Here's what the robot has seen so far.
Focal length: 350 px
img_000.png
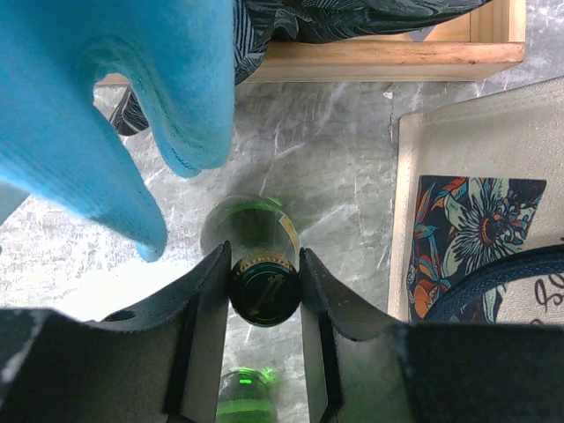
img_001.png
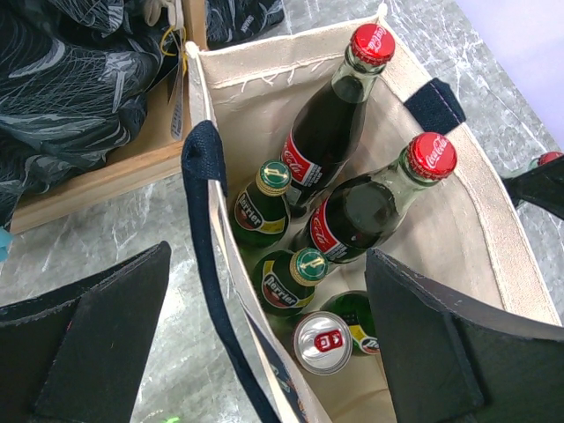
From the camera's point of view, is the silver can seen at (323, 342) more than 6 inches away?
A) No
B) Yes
B)

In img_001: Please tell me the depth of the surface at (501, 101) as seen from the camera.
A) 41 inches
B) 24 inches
B)

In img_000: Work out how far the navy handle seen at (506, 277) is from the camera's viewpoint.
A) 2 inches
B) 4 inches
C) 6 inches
C)

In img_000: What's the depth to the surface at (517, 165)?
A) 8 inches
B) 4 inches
A)

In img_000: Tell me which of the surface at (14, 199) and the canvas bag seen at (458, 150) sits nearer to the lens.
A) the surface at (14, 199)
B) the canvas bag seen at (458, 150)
A)

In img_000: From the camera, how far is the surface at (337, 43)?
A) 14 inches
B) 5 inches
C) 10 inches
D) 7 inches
C)

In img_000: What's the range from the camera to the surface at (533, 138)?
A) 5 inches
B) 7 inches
B)

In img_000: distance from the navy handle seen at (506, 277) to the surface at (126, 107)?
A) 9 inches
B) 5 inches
A)

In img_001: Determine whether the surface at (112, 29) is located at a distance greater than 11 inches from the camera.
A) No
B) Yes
A)

